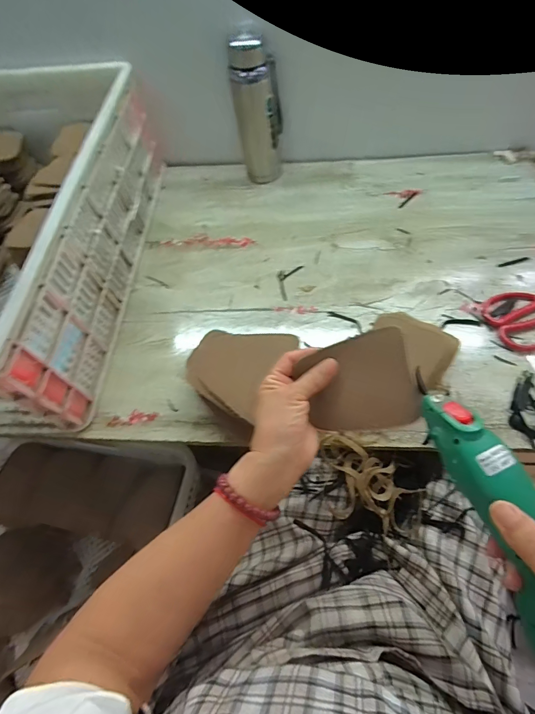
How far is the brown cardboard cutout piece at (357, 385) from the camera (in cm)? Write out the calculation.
Opposite edges: (309, 416), (417, 382)
True size ~ 10.6 cm
Size in the image = sqrt((417 - 309)**2 + (416 - 382)**2) = 113 px
Focal length ~ 360 px
Depth = focal length * true size / size in the image = 360 * 10.6 / 113 = 33.8 cm
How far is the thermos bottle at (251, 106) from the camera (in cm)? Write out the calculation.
Opposite edges: (244, 29), (264, 184)
True size ~ 27.7 cm
Size in the image = sqrt((264 - 244)**2 + (184 - 29)**2) = 156 px
Depth = focal length * true size / size in the image = 360 * 27.7 / 156 = 63.9 cm
